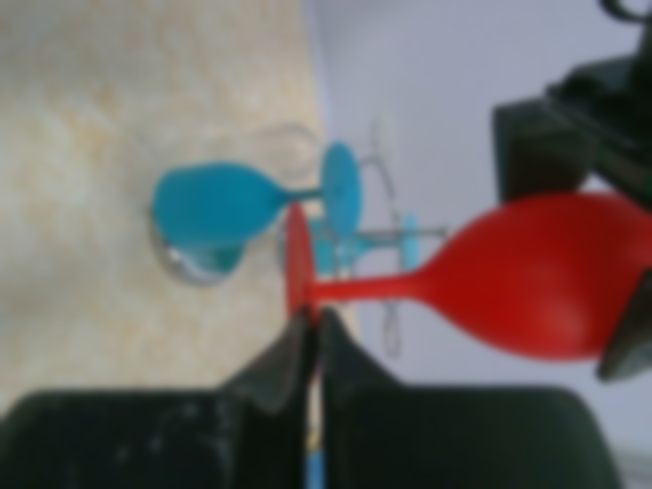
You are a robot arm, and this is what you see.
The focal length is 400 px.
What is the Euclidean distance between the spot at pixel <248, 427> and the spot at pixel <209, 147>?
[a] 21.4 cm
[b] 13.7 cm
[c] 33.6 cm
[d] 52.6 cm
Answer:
[d]
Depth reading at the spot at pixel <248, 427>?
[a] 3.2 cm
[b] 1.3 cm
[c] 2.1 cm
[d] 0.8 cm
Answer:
[a]
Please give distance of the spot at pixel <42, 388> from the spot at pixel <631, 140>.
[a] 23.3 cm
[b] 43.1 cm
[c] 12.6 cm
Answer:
[b]
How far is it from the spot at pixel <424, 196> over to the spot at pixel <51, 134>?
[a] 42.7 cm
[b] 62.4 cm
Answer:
[b]
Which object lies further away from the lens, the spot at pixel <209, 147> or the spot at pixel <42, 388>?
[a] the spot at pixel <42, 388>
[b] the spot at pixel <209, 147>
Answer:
[b]
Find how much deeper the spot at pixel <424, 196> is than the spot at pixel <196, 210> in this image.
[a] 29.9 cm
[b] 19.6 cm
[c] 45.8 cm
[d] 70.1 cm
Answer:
[c]
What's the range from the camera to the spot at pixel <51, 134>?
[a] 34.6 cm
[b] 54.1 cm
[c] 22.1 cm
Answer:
[a]
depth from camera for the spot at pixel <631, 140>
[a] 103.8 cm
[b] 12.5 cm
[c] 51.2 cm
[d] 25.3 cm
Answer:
[b]
